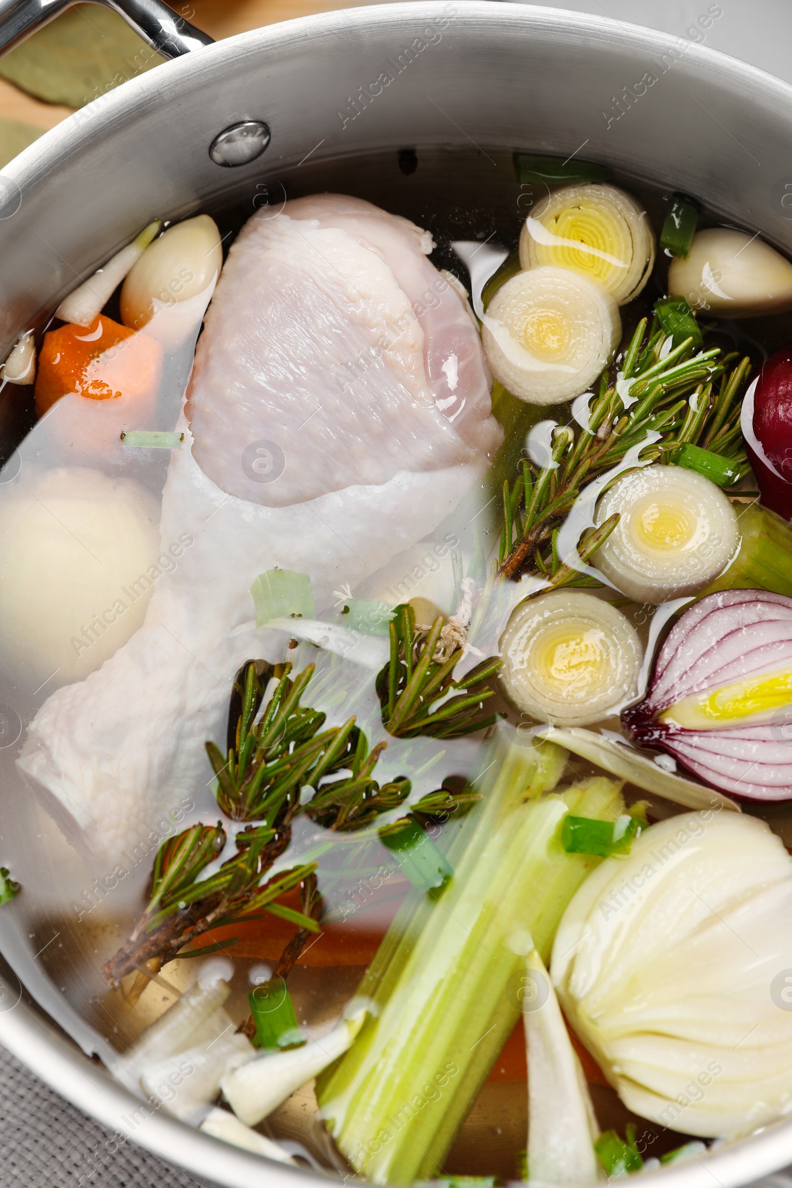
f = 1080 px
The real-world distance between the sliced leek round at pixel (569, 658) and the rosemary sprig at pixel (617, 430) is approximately 0.052 m.
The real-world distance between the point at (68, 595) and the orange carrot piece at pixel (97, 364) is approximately 0.055 m.
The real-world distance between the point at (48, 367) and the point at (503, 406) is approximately 0.106 m.
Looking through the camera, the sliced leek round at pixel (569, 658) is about 0.239 m away.
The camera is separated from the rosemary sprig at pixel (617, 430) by 0.241 m.
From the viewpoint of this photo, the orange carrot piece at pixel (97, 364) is 0.249 m away.
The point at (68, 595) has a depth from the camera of 0.236 m.
